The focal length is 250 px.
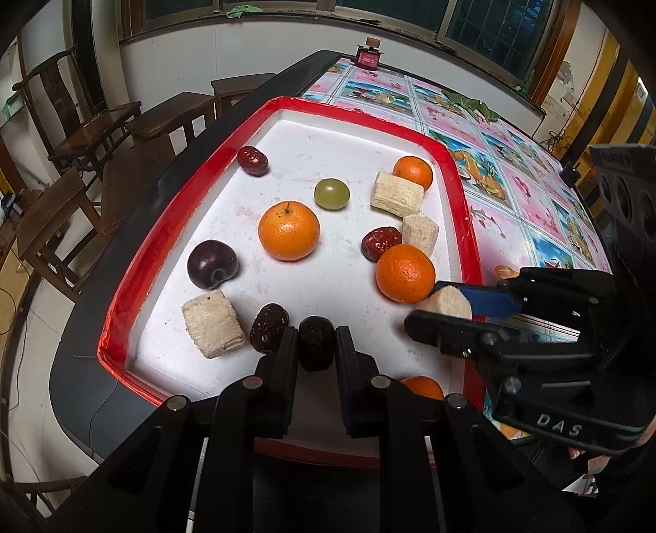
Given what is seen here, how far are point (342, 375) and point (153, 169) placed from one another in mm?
773

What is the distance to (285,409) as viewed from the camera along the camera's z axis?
0.070 metres

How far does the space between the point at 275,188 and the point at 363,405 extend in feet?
0.563

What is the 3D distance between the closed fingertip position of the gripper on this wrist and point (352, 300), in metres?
0.036

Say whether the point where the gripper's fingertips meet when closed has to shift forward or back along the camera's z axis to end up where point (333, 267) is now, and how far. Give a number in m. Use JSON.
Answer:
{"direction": "forward", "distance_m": 0.033}

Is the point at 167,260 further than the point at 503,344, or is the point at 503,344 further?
the point at 167,260

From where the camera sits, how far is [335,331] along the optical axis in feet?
0.390

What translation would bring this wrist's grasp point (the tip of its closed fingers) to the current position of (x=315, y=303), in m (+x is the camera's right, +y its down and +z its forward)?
(0.000, -0.014, 0.019)

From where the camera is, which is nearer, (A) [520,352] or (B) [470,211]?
(A) [520,352]

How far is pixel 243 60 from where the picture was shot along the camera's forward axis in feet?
3.403

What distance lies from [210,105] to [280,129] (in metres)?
0.945

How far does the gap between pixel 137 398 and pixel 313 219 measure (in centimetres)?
15.1

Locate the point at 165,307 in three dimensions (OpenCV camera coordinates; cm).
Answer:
(-9.2, 2.4, 13.4)

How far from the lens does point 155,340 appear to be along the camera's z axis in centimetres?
12.3

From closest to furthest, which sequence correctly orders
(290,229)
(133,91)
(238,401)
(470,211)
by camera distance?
(238,401) → (290,229) → (470,211) → (133,91)

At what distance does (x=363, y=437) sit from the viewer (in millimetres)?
66

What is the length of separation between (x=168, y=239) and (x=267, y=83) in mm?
351

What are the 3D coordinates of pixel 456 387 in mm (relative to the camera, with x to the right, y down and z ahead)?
(87, 73, 125)

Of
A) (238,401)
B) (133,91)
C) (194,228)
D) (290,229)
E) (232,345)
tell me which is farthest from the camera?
(133,91)

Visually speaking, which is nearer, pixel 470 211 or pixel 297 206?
pixel 297 206

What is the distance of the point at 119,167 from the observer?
1.918ft

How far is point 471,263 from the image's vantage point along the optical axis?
15.9 cm

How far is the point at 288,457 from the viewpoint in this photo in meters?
0.080

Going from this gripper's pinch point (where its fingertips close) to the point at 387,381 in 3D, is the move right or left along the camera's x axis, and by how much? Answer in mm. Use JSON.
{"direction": "right", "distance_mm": 24}

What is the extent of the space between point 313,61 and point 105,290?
0.615 meters

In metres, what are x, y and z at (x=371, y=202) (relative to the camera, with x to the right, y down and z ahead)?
(0.043, -0.051, 0.188)

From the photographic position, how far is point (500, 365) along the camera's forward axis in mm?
74
